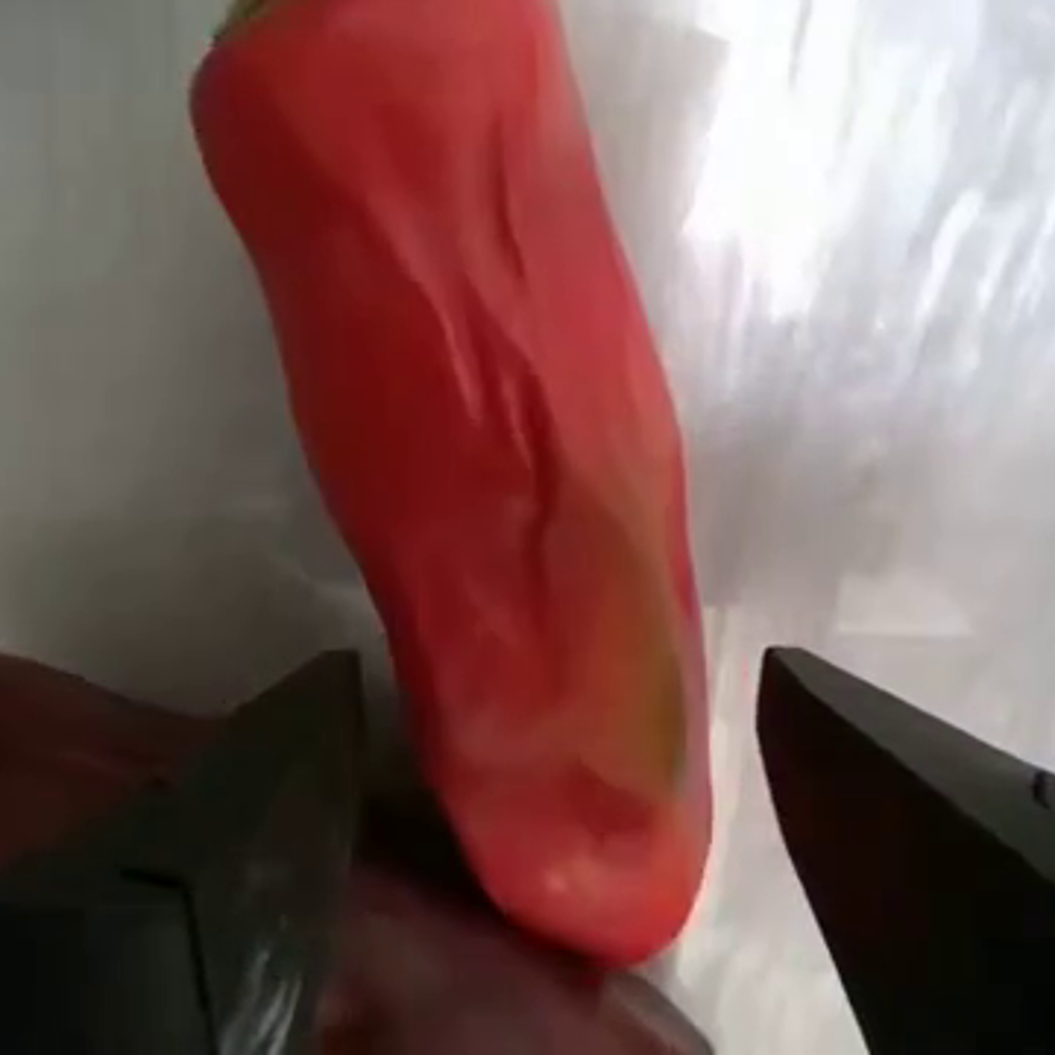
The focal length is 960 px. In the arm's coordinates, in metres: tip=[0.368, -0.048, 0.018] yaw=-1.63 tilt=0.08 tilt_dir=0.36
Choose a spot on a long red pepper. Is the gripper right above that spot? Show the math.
Long red pepper: at (476, 467)
Going straight down, the gripper lands at: (557, 694)
Error right in the picture: about -0.009 m
Error up in the picture: about 0.030 m
Picture right, in the arm's axes = (cos(yaw), sin(yaw)) = (cos(-1.63), sin(-1.63)) = (-0.059, -0.998)
Picture up, in the arm's axes = (-sin(yaw), cos(yaw)) = (0.998, -0.059)
Move = error right * picture right + error up * picture up = -0.009 * (-0.059, -0.998) + 0.030 * (0.998, -0.059) = (0.030, 0.007) m
Goal = tip + move = (0.368, -0.048) + (0.030, 0.007) = (0.398, -0.041) m
Distance to move = sqrt(0.030^2 + 0.007^2) = 0.031 m
Lined up (within 0.02 m)? 0.031 >= 0.02, so no
